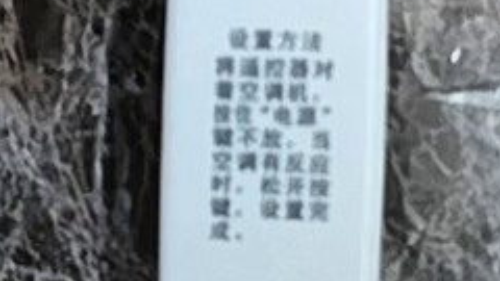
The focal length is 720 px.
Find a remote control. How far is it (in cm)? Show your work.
Location: (265, 225)
Edges: (161, 224), (380, 229)
Size in the image = √((380 - 161)² + (229 - 224)²) = 219 px
Actual size ≈ 2.8 cm
Distance from the camera = focal length · actual size / size in the image = 720 · 2.8 / 219 = 9.2 cm
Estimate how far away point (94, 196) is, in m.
0.12
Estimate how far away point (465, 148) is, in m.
0.12
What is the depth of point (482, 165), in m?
0.11
